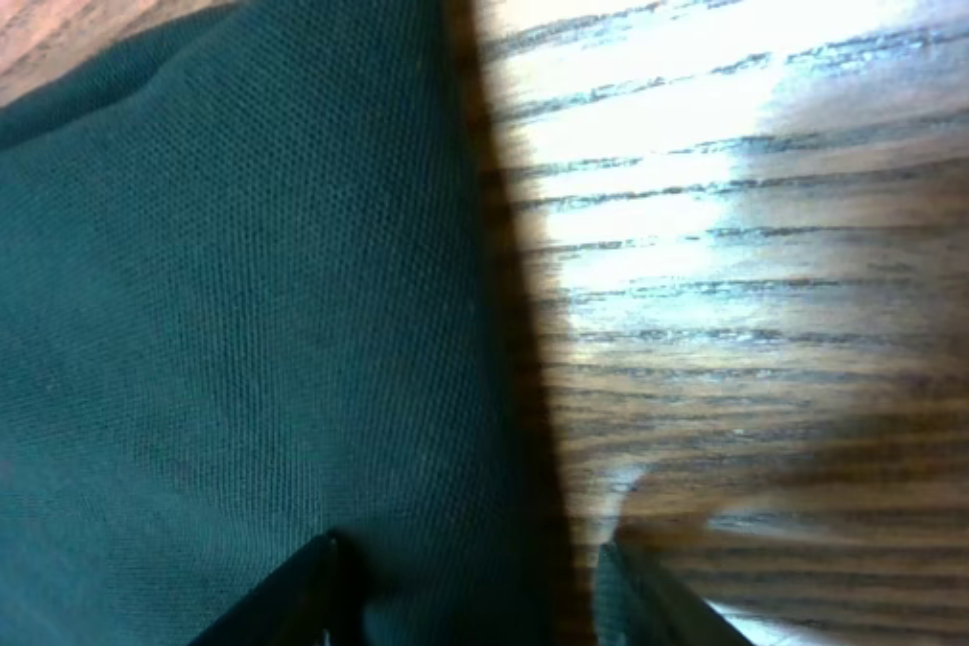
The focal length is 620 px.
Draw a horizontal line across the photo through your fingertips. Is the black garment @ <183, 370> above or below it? above
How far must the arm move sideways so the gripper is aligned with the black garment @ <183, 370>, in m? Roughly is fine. left 0.05 m
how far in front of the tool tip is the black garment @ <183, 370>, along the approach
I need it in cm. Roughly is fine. roughly 2 cm
